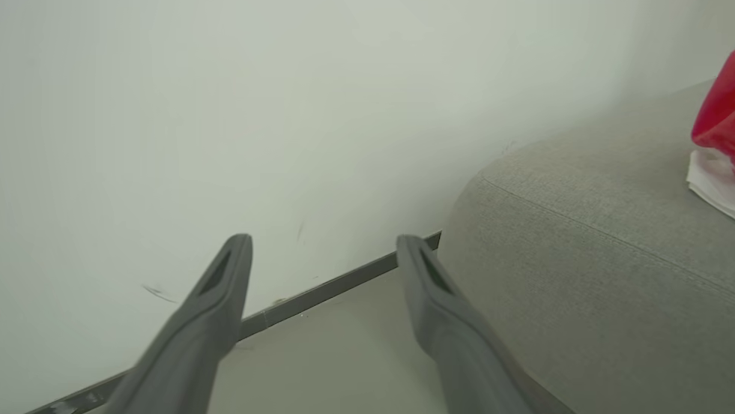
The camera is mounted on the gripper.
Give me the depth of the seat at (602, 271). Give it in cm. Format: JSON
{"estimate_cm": 40.0}
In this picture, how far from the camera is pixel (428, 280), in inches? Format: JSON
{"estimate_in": 3.4}
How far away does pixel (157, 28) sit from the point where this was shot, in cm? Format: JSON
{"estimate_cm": 43.6}
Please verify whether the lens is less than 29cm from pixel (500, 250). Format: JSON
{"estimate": false}
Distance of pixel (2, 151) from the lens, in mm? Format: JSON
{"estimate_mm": 389}
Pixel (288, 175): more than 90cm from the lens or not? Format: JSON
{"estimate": false}
